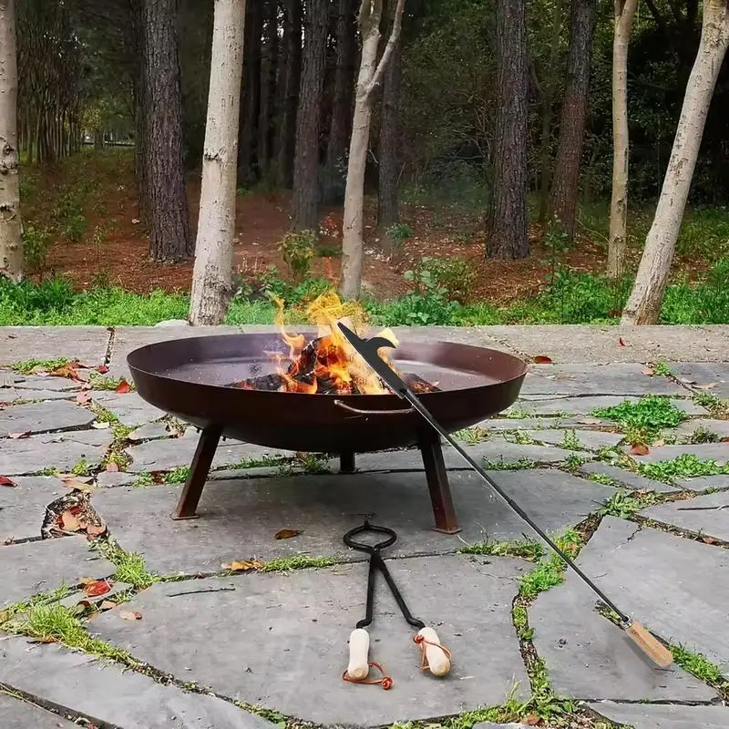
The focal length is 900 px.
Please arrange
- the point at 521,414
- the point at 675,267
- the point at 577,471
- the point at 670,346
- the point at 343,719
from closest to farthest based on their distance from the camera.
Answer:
the point at 343,719 → the point at 577,471 → the point at 521,414 → the point at 670,346 → the point at 675,267

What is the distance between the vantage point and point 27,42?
1634 centimetres

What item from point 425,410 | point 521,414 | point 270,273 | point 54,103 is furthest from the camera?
point 54,103

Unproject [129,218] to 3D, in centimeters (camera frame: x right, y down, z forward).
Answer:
(-371, -231, 1425)

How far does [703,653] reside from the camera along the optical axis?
1.85 m

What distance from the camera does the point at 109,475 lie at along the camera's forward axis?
2.95 m

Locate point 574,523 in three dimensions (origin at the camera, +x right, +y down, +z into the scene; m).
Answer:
(0.60, 0.45, 2.57)

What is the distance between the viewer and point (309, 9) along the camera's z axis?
1227cm

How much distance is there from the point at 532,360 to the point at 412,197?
10664 mm

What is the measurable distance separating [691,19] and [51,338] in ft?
46.1

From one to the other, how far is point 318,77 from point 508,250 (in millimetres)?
3557

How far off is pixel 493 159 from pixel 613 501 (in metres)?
10.8

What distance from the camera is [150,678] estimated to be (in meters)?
1.70

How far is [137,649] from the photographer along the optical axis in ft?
5.93

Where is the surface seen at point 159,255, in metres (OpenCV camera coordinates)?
(-2.52, -1.34, 11.05)

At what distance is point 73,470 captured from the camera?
2969 mm

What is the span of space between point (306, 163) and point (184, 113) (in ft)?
15.4

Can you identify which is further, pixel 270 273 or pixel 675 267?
pixel 675 267

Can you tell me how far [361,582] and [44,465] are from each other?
54.3 inches

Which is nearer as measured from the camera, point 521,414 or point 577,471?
point 577,471

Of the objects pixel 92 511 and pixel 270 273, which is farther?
pixel 270 273

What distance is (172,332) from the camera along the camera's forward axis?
4.93 metres

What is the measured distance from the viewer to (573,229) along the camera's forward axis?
12312 millimetres
